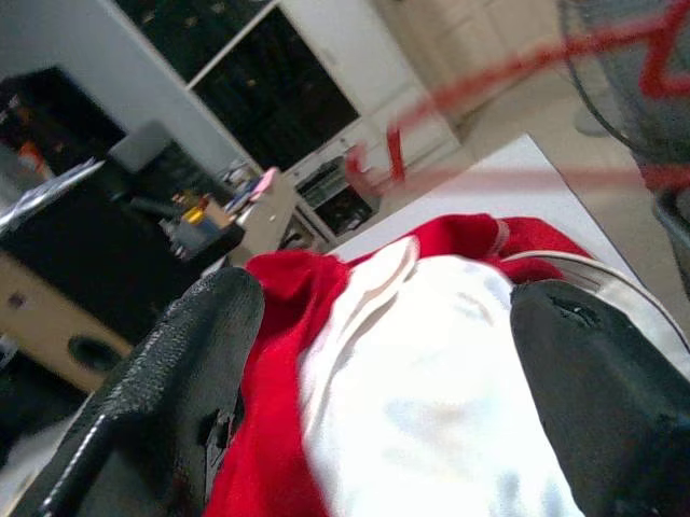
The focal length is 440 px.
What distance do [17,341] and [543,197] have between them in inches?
41.21

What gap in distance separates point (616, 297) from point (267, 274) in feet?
0.673

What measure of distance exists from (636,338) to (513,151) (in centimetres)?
52.1

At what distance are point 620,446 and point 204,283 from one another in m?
0.075

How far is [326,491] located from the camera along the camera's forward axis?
15.4 cm

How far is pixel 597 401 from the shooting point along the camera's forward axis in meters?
0.069

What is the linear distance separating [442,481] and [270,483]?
0.061 metres

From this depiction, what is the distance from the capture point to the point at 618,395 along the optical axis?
65mm

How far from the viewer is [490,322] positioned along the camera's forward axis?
18.3cm

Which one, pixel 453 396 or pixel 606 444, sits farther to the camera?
pixel 453 396

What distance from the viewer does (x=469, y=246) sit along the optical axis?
0.340 m

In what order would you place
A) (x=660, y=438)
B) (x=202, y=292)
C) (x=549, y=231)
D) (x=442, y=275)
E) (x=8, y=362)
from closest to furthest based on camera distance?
(x=660, y=438), (x=202, y=292), (x=442, y=275), (x=549, y=231), (x=8, y=362)

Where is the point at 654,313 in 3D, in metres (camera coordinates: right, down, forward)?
(0.165, 0.029, 0.243)

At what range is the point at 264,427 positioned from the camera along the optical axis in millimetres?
177

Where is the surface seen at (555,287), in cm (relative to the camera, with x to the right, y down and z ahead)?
(4.1, 0.5, 8.9)

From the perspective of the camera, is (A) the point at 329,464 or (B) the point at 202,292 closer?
(B) the point at 202,292

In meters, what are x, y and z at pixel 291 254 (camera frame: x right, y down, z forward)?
(-0.039, -0.004, 0.282)

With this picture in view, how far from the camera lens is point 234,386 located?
80 millimetres

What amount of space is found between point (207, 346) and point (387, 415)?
0.372 ft

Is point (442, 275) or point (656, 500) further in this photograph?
point (442, 275)

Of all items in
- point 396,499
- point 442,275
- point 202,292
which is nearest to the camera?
point 202,292

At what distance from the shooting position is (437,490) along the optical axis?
0.480 feet

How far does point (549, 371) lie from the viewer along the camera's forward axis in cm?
8.3
